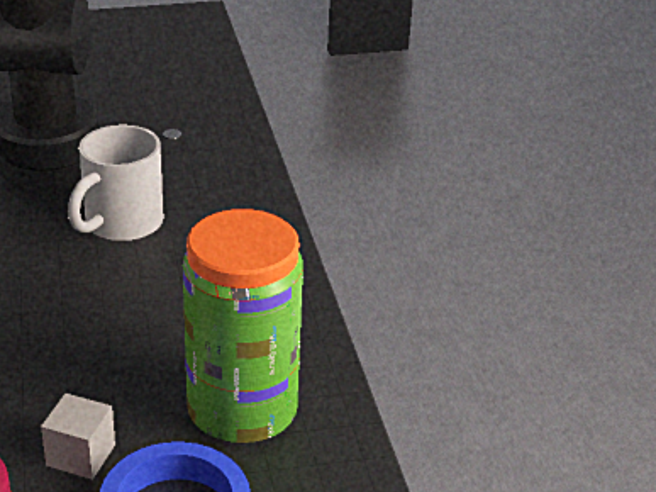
the mug seen at (119, 189) depth (from camera) = 99.8 centimeters.
the jar seen at (243, 324) observed depth = 76.4 centimeters.
point-to-point distance the point at (217, 46)–the mug seen at (119, 189) = 40.5 centimeters.
the point at (56, 163) depth = 111.4 centimeters.
d(the block seen at (78, 435), the jar seen at (243, 324)) = 13.7 centimeters.
proximity winner the point at (572, 399) vs the block seen at (78, 435) = The block seen at (78, 435).
